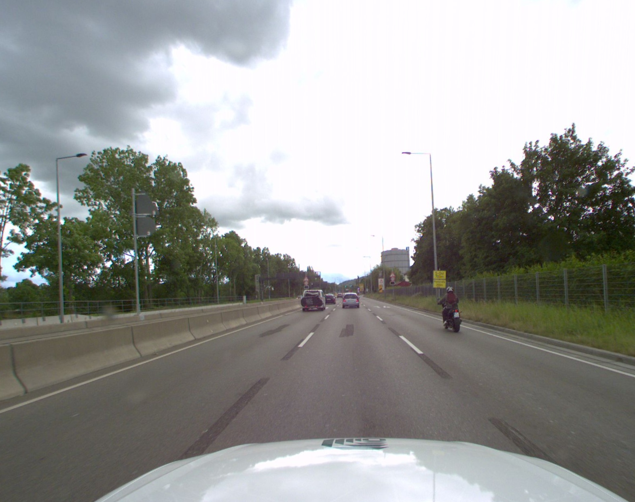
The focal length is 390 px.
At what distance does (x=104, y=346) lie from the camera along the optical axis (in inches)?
351

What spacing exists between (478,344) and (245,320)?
13.0 metres

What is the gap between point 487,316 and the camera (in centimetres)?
1603

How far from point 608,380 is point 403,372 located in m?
3.34

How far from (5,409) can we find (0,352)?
1196 millimetres

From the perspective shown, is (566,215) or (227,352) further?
(566,215)

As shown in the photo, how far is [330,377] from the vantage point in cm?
676

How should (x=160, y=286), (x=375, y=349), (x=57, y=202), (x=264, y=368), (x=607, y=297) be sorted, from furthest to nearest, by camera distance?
(x=160, y=286)
(x=57, y=202)
(x=607, y=297)
(x=375, y=349)
(x=264, y=368)

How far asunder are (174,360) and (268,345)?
290 centimetres

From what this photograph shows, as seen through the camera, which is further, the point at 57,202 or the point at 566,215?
the point at 566,215

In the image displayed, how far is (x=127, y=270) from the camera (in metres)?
47.7

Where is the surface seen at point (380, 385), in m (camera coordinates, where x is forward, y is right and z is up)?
(6.12, 1.04, -2.16)

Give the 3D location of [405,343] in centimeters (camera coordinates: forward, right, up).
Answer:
(1123, 263, -271)

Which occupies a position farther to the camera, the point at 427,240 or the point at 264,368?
the point at 427,240

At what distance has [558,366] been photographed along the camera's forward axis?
23.0ft

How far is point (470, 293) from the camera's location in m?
28.3

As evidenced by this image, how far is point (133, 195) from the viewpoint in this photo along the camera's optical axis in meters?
11.1

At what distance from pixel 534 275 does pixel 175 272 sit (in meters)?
51.6

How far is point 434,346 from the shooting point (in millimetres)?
10283

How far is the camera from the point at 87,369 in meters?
7.99

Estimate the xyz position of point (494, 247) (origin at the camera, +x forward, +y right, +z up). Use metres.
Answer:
(37.78, 17.70, 0.27)

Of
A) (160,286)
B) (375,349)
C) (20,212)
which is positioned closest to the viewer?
(375,349)

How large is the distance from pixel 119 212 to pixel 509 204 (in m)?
41.5
